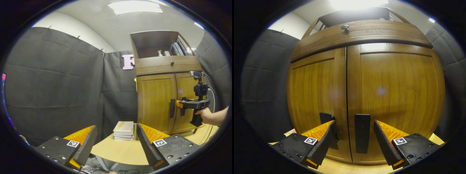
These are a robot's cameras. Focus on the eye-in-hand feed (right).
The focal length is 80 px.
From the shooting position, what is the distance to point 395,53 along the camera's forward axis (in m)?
0.144

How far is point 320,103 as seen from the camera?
0.626ft

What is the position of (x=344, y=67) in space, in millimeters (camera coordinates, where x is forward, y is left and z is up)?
(178, 14, 53)

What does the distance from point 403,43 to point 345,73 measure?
0.186 metres

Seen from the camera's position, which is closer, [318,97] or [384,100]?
[384,100]

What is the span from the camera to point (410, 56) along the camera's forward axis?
13.1 cm

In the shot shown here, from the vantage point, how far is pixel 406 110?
13.2 cm

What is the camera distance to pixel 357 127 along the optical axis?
0.147 meters

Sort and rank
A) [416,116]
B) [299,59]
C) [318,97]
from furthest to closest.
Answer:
[299,59] > [318,97] > [416,116]

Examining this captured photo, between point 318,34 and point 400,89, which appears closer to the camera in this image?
point 400,89

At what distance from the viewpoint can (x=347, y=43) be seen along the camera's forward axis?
0.182 m

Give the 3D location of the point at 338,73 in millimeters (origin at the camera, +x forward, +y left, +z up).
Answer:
(180, 27, 35)

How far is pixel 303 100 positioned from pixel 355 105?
0.168 m

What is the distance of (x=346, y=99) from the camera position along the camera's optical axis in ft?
0.566

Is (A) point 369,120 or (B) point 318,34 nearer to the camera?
(A) point 369,120

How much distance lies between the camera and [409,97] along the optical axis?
0.431 ft

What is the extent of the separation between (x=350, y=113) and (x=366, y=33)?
24.7 centimetres

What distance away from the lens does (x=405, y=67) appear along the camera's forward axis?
137mm

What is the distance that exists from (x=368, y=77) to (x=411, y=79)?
0.326 ft

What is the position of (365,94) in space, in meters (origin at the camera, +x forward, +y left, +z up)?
(0.162, -0.032, -0.017)

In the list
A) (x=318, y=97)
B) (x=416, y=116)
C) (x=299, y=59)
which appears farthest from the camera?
(x=299, y=59)

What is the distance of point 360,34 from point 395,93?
0.197m

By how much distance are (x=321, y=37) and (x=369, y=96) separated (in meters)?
0.274
